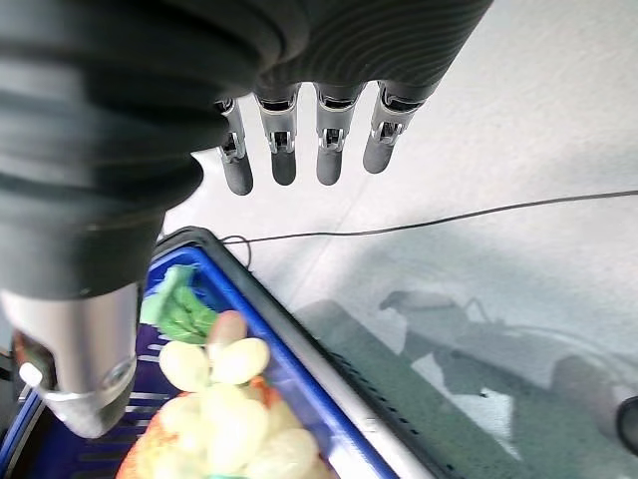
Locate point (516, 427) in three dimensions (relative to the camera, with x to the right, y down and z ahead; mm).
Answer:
(275, 224, 404)

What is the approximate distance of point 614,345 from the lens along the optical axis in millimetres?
402

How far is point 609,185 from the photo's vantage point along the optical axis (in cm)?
46.8

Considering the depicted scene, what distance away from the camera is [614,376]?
0.389m

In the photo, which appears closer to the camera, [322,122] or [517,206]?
[322,122]

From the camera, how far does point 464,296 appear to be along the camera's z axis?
49.1cm

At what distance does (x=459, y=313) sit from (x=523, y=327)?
83 mm

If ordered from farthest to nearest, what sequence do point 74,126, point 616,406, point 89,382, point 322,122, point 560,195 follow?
1. point 560,195
2. point 616,406
3. point 322,122
4. point 89,382
5. point 74,126

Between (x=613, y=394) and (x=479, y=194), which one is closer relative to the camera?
(x=613, y=394)

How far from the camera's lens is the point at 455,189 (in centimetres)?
57.7

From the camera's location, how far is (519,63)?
0.624 m

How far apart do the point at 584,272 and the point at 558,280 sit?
0.111 feet

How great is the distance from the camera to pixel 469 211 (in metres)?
0.543

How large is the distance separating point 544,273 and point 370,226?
28.6cm

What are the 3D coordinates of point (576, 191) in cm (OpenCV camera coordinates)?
(42.2, -9.6, 48.6)

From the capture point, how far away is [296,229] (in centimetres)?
71.4

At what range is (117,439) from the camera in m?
0.304

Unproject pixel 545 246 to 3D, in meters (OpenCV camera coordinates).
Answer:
(0.365, -0.009, 0.474)

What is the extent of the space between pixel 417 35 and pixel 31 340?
10.1 centimetres

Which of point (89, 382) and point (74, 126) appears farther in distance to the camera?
point (89, 382)

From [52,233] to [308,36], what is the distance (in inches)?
2.36

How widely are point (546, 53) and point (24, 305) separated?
2.793 feet

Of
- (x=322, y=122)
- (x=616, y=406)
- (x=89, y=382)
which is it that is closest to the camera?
(x=89, y=382)
